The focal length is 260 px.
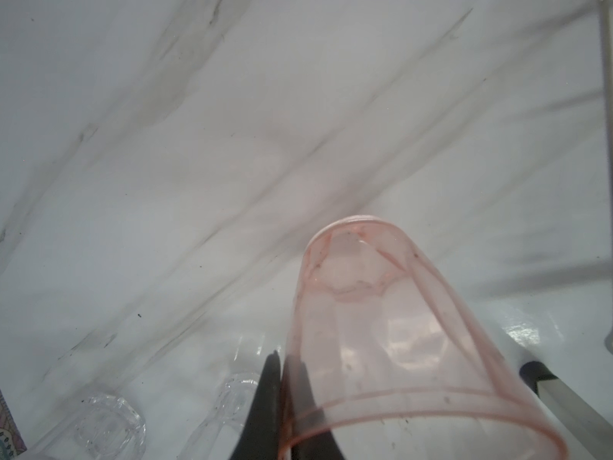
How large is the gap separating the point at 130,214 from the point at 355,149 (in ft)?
0.509

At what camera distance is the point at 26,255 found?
0.179 metres

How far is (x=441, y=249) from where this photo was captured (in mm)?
165

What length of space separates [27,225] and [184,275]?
0.404 ft

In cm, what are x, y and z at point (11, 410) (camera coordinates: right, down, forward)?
(-25.9, 14.8, 21.0)

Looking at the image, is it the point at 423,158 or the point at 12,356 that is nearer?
the point at 423,158

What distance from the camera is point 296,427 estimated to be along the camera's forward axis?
0.067 metres

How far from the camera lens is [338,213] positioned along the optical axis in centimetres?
16.3

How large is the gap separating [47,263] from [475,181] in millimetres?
297

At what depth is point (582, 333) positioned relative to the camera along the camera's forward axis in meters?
0.173

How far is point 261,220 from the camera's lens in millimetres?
166

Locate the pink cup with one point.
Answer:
(380, 338)

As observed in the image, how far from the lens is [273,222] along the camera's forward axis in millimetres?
166

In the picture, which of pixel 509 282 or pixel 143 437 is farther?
pixel 143 437

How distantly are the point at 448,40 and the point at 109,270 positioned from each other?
0.254 metres

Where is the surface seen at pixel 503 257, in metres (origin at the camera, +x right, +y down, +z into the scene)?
(0.117, 0.015, 0.165)

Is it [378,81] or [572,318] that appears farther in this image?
[572,318]

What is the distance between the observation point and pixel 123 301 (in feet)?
0.601
